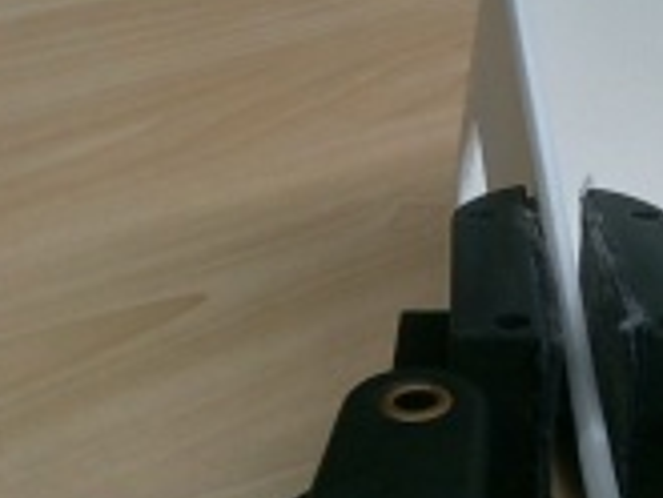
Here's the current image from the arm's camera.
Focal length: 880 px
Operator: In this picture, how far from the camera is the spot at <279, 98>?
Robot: I'd say 33.3 cm.
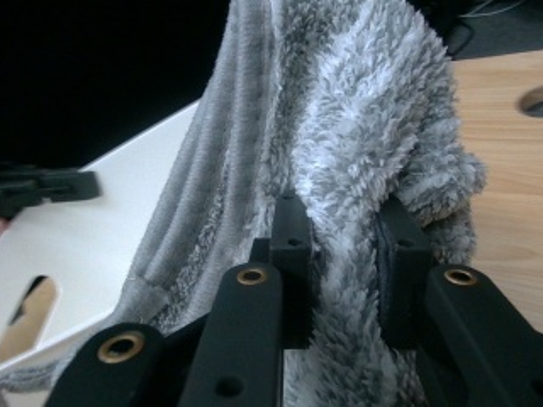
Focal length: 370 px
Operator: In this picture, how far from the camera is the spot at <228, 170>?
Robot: I'd say 10.8 cm.
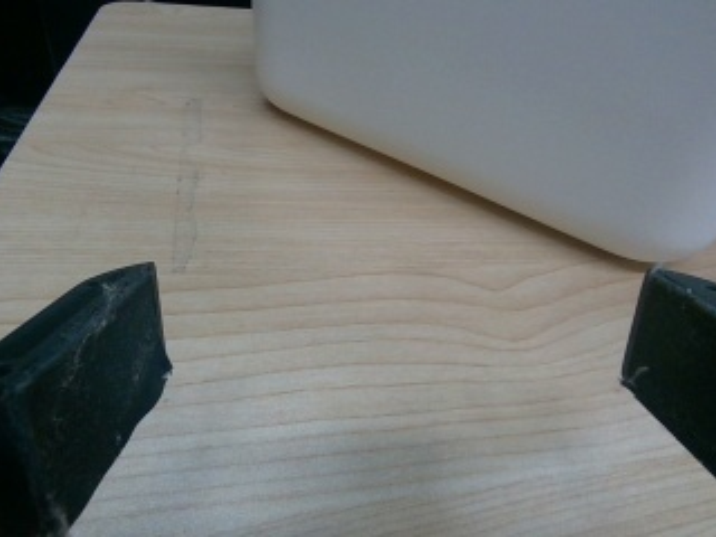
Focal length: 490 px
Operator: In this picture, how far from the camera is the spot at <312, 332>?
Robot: I'd say 16.6 cm.
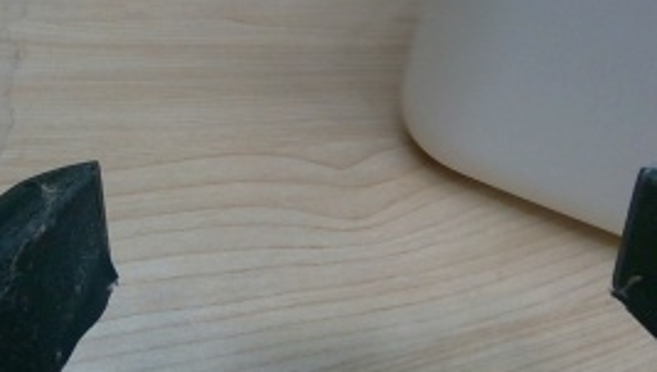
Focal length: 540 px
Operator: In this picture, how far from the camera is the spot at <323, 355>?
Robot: I'd say 14.8 cm.
